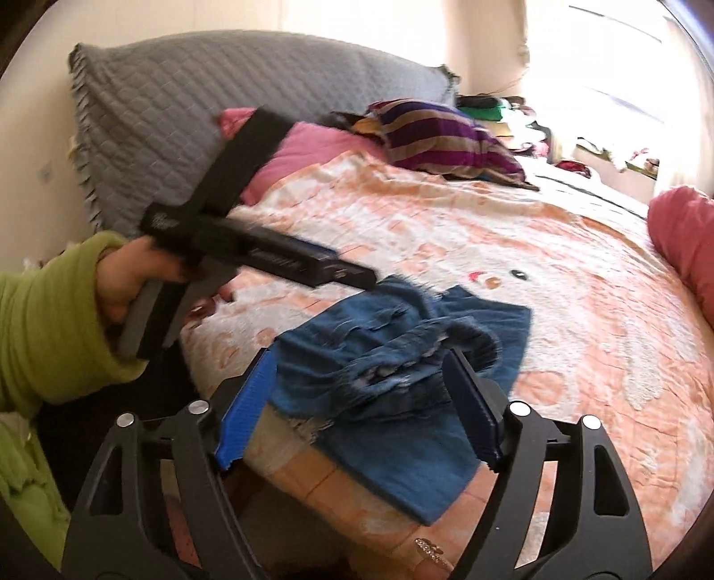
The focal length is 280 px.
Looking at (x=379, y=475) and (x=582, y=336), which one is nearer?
(x=379, y=475)

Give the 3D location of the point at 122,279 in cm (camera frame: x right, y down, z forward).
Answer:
(-15.5, -0.4, 13.3)

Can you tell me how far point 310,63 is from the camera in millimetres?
734

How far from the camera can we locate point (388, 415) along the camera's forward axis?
187mm

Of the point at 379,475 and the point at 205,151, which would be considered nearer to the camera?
the point at 379,475

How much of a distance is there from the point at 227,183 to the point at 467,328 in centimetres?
20.5

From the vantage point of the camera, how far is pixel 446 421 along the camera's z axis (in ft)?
0.61

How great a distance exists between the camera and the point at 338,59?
0.81 m

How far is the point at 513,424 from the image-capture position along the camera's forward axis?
6.6cm

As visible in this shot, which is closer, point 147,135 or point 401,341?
point 401,341

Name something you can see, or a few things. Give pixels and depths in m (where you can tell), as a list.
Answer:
- grey headboard cushion [201, 116]: 0.546 m
- pants [401, 357]: 0.197 m
- green sleeve [48, 312]

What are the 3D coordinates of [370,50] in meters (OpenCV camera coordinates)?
(0.065, -1.119, 0.953)

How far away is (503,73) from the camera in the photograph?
5.913 ft

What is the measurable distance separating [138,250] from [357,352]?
0.18m

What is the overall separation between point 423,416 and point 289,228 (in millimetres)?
441

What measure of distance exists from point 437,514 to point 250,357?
224 mm

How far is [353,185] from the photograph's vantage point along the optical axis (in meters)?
0.68

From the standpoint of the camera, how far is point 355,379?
0.19 m
